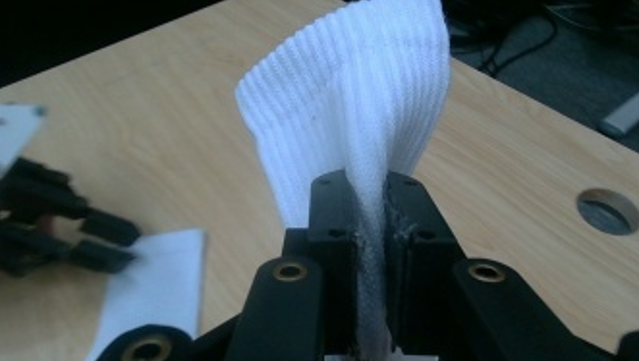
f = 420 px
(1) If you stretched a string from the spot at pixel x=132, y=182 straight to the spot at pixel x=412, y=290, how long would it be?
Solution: Approx. 37 cm
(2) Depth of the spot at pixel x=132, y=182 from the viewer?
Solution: Approx. 39 cm
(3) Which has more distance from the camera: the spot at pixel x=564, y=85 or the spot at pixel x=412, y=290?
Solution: The spot at pixel x=564, y=85
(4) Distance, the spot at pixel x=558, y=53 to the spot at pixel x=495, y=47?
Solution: Approx. 25 cm
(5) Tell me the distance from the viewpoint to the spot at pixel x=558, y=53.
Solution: Approx. 173 cm
